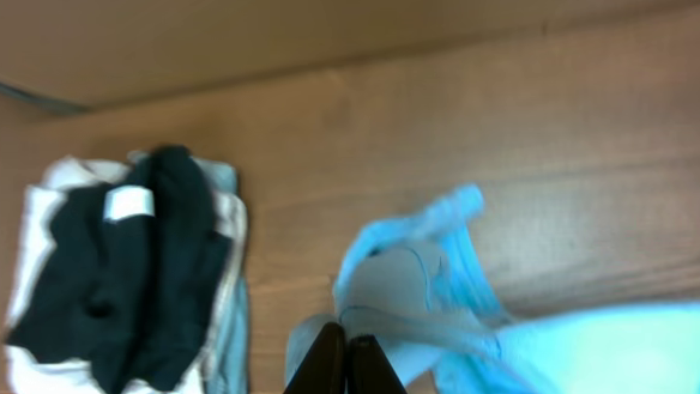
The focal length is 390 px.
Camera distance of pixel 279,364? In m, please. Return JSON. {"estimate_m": 0.424}
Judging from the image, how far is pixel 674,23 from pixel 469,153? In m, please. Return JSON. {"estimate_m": 0.246}
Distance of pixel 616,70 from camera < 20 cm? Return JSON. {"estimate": false}
